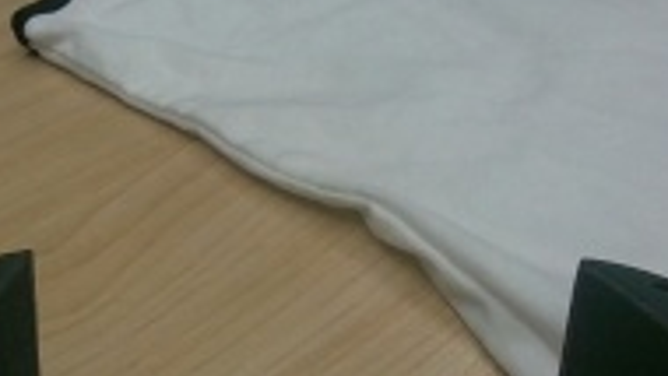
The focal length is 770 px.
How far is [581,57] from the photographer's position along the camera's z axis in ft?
0.74

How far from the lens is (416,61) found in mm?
235

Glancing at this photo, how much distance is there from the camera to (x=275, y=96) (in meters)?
0.23

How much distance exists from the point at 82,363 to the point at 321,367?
0.05 m

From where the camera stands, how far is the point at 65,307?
17.4cm

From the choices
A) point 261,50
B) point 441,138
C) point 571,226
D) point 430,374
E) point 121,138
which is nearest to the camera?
point 430,374

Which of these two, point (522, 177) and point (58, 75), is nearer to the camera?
point (522, 177)

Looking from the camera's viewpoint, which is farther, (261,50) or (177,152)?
(261,50)

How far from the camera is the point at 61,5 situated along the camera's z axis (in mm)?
290

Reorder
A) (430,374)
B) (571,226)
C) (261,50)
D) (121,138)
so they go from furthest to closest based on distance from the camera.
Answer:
(261,50)
(121,138)
(571,226)
(430,374)

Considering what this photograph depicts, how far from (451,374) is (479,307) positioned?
0.055 feet

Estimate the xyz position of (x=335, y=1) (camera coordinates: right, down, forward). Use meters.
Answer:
(-0.001, -0.065, 0.274)

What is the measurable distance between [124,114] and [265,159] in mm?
62

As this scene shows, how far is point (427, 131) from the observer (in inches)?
8.14

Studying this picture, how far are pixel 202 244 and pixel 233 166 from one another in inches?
1.21

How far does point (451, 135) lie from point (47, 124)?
0.13 metres

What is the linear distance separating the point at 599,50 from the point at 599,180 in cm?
5.7

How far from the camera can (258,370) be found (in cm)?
15.5

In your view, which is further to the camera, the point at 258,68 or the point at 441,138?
the point at 258,68

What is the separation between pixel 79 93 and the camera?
25.2cm

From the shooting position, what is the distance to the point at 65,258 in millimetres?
188

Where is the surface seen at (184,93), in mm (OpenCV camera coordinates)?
(-47, -29, 235)

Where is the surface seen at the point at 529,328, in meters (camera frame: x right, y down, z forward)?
(0.037, 0.028, 0.154)
